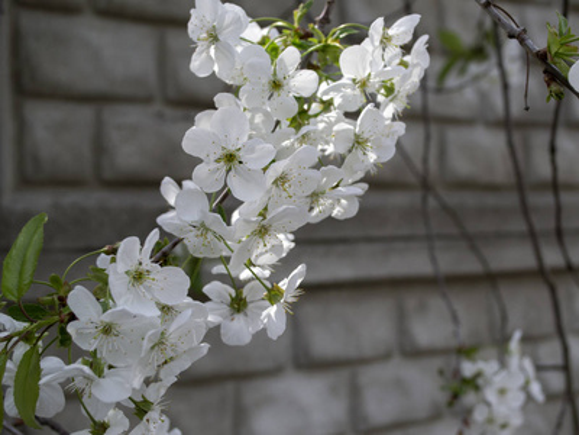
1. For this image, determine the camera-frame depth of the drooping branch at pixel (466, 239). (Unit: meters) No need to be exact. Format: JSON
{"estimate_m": 2.02}
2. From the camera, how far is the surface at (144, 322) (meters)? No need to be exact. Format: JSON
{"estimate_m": 1.02}
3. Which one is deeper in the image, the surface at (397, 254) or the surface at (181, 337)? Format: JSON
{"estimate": "surface at (397, 254)"}
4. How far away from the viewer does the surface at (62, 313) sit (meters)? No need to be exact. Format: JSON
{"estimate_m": 1.04}
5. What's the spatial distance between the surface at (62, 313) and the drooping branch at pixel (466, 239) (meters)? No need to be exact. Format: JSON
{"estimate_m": 1.11}
